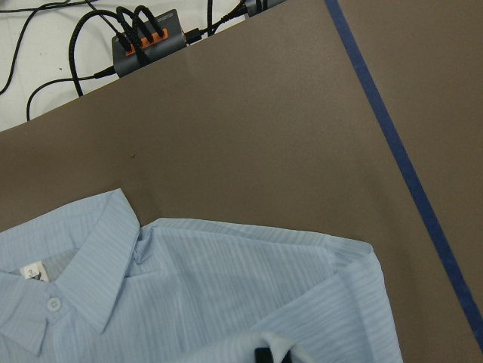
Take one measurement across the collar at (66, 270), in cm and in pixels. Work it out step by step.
Physical size ≈ 10.2 cm
Endpoints: (47, 213), (83, 317)
Size in pixels = sqrt((83 - 47)^2 + (317 - 213)^2) = 110 px
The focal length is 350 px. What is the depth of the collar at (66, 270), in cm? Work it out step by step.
Distance from the camera = focal length * physical size / size in pixels = 350 * 10.2 / 110 = 32.5 cm
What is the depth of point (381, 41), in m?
0.295
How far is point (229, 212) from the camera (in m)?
0.298
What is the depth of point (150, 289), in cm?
29.8
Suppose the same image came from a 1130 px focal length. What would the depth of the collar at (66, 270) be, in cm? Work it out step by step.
Distance from the camera = focal length * physical size / size in pixels = 1130 * 10.2 / 110 = 104.8 cm
